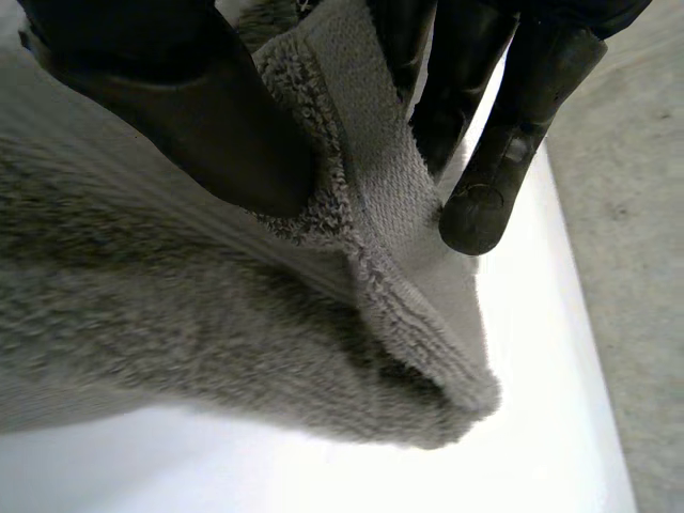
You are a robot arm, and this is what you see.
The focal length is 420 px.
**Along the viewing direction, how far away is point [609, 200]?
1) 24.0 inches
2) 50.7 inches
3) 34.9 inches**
1) 24.0 inches

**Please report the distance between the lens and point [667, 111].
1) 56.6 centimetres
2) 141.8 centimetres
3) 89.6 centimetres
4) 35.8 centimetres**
1) 56.6 centimetres

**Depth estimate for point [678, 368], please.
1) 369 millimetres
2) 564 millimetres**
2) 564 millimetres

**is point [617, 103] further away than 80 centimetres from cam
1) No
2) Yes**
1) No

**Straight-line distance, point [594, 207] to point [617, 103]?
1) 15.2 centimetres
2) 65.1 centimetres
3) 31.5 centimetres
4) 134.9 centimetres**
1) 15.2 centimetres

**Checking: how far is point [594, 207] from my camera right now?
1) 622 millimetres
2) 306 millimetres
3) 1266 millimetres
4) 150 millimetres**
1) 622 millimetres

